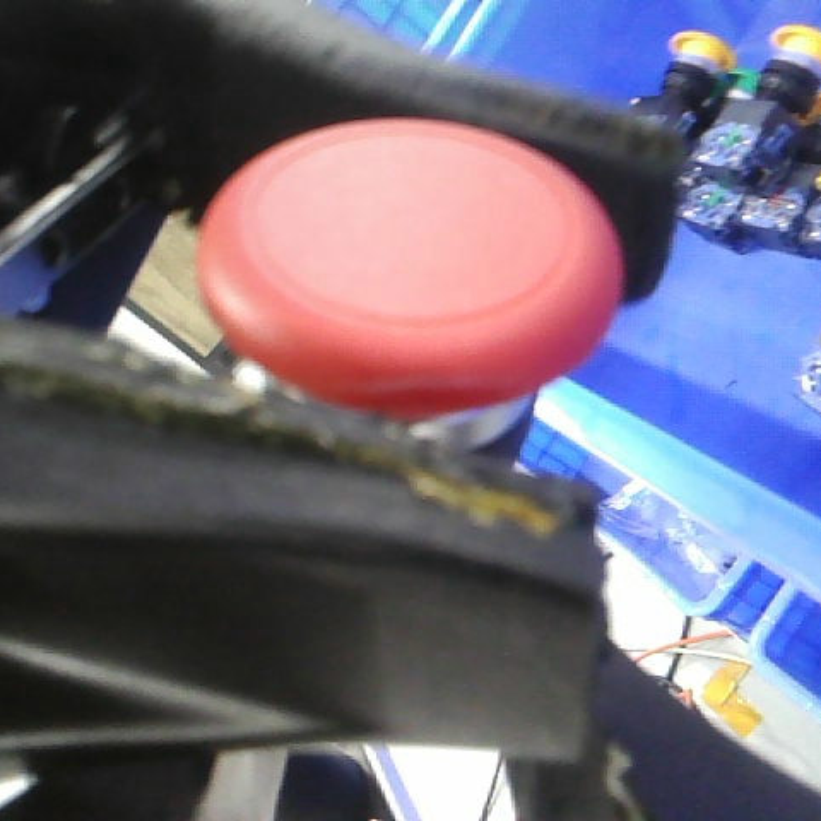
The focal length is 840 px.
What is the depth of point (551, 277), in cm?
7.2
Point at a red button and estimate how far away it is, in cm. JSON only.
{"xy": [413, 269], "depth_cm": 7.3}
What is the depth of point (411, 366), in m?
0.073
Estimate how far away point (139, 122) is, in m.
0.093
